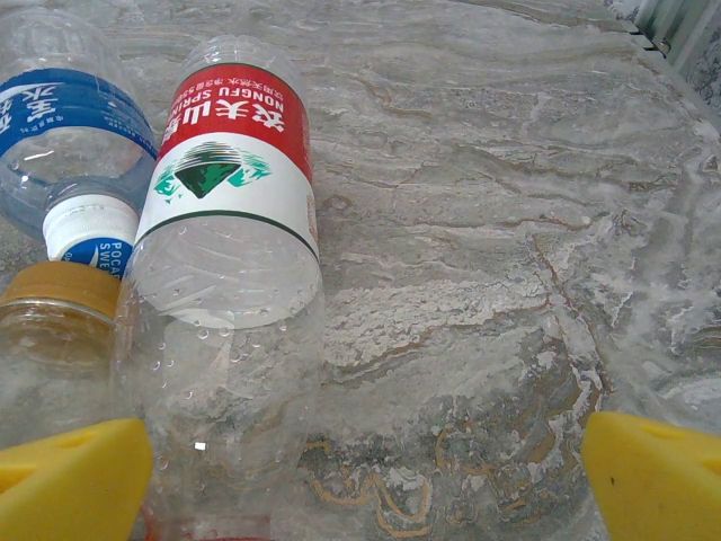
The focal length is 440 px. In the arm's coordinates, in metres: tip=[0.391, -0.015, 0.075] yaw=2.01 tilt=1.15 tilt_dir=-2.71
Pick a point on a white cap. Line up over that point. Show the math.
White cap: at (79, 219)
Where the gripper would land: (364, 505)
Error right in the image ≈ -0.098 m
Error up in the image ≈ 0.079 m
Image right, in the arm's axes = (cos(yaw), sin(yaw)) = (cos(2.01), sin(2.01)) = (-0.425, 0.905)
Image up, in the arm's axes = (-sin(yaw), cos(yaw)) = (-0.905, -0.425)
Move = error right × image right + error up × image up = -0.098 × (-0.425, 0.905) + 0.079 × (-0.905, -0.425) = (-0.030, -0.122) m
Target = tip + move = (0.391, -0.015) + (-0.030, -0.122) = (0.361, -0.137) m
Distance to move = √((-0.030)² + (-0.122)²) = 0.126 m
Lined up already (within 0.02 m)? 0.126 ≥ 0.02, so no
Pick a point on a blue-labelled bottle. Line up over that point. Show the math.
Blue-labelled bottle: at (79, 152)
Where the gripper would land: (364, 505)
Error right in the image ≈ -0.105 m
Error up in the image ≈ 0.106 m
Image right, in the arm's axes = (cos(yaw), sin(yaw)) = (cos(2.01), sin(2.01)) = (-0.425, 0.905)
Image up, in the arm's axes = (-sin(yaw), cos(yaw)) = (-0.905, -0.425)
Move = error right × image right + error up × image up = -0.105 × (-0.425, 0.905) + 0.106 × (-0.905, -0.425) = (-0.051, -0.140) m
Target = tip + move = (0.391, -0.015) + (-0.051, -0.140) = (0.340, -0.155) m
Distance to move = √((-0.051)² + (-0.140)²) = 0.149 m
Lined up already (within 0.02 m)? 0.149 ≥ 0.02, so no
